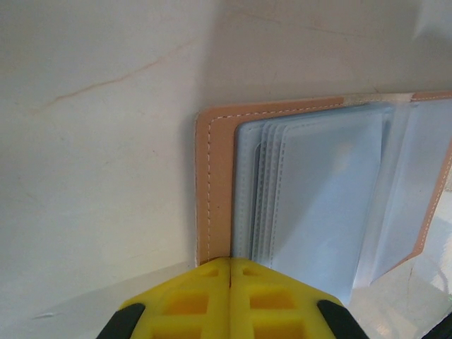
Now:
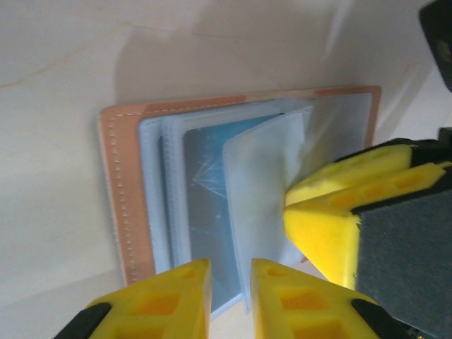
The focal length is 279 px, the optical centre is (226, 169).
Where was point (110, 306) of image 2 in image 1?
on the gripper
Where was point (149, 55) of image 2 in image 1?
[254, 48]
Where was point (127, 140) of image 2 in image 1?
[224, 145]
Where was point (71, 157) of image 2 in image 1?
[162, 162]
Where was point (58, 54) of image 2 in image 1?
[163, 44]
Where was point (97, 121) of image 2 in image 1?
[193, 123]
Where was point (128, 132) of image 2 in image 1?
[226, 137]
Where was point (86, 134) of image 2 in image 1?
[180, 136]
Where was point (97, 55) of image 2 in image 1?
[202, 46]
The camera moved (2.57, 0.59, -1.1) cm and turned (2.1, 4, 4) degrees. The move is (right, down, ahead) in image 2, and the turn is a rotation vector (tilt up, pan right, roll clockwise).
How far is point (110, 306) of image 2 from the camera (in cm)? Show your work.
In image 1: it moves with the camera, so can't triangulate
Depth ≈ 6.3 cm
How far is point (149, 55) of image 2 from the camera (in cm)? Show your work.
In image 1: (254, 48)
Lens distortion: small
Corrected for the turn = (254, 48) rotated by (-2.1, -4, -4) degrees = (226, 59)
Disparity in x = 226 − 149 = 77 px
Pixels from centre = 226 − 226 = 0 px
Depth = (focal length × move right − pixels from centre × move ahead) ÷ disparity = (279 × 2.57 − 0 × (-1.1)) ÷ 77 = (717.03 − 0) ÷ 77 = 717.03 ÷ 77 = 9.3 cm
